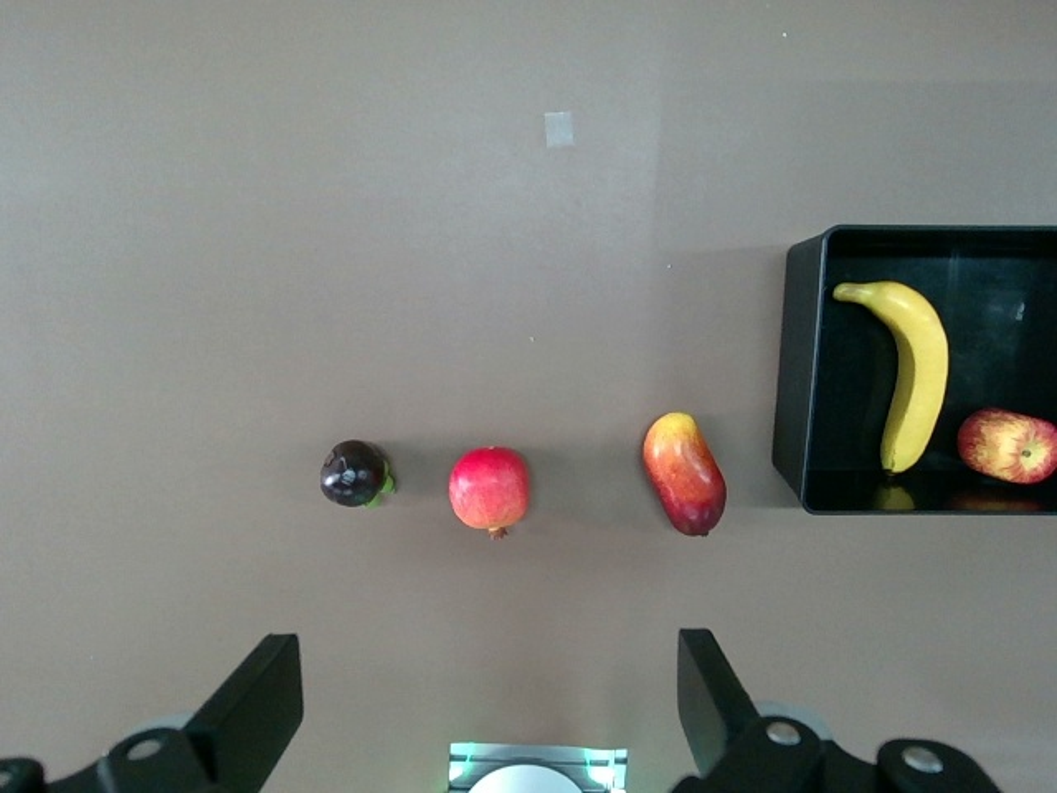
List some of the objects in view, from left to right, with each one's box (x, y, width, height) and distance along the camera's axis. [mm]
- red apple: [449, 446, 81, 93]; 583 mm
- black plastic bin: [773, 226, 284, 288]; 606 mm
- yellow banana: [834, 281, 116, 193]; 580 mm
- red apple: [958, 408, 99, 76]; 579 mm

